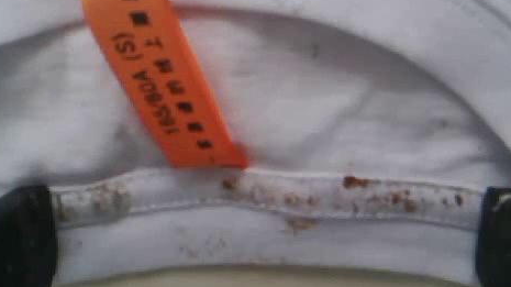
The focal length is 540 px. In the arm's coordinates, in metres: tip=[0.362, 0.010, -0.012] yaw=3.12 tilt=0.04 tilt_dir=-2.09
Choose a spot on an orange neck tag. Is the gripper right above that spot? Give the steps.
Orange neck tag: at (163, 78)
Spot straight below the gripper: (272, 226)
Gap right in the picture ≈ -0.020 m
Gap up in the picture ≈ 0.039 m
Picture right, in the arm's axes = (cos(yaw), sin(yaw)) = (cos(3.12), sin(3.12)) = (-1.000, 0.022)
Picture up, in the arm's axes = (-sin(yaw), cos(yaw)) = (-0.022, -1.000)
Move = gap right · picture right + gap up · picture up = -0.020 · (-1.000, 0.022) + 0.039 · (-0.022, -1.000) = (0.019, -0.039) m
Target = tip + move = (0.362, 0.010) + (0.019, -0.039) = (0.381, -0.029) m
Distance to move = √(0.019² + (-0.039)²) = 0.043 m
Lined up (within 0.02 m)? 0.043 ≥ 0.02, so no
